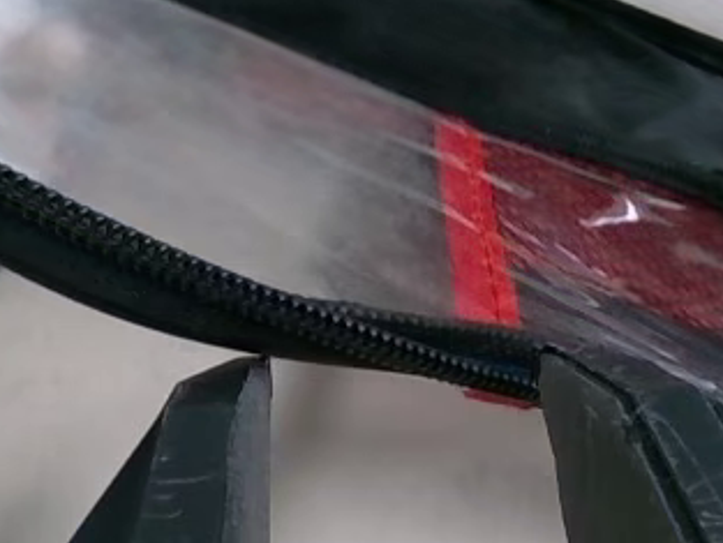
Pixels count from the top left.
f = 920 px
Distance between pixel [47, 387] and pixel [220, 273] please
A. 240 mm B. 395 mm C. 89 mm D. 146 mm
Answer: C. 89 mm
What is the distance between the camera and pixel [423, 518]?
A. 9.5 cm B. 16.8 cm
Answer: B. 16.8 cm
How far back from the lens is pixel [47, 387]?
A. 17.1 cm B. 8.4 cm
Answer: A. 17.1 cm
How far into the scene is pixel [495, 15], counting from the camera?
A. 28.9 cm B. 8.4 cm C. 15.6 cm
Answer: A. 28.9 cm
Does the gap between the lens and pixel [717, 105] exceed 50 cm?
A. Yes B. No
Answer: B. No
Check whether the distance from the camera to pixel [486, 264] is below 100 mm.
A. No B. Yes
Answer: A. No
